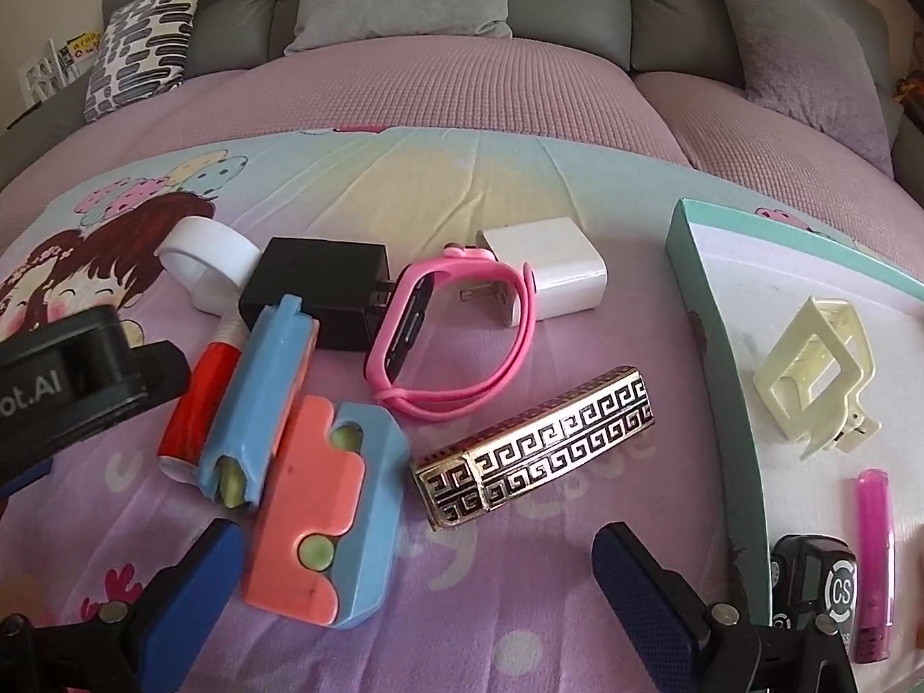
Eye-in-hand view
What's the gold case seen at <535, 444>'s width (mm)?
22 mm.
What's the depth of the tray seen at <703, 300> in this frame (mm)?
134 mm.
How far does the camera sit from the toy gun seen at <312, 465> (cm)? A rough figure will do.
12 cm.
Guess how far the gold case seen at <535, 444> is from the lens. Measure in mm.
118 mm.
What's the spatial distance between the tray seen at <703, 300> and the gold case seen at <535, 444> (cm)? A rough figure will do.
9 cm.
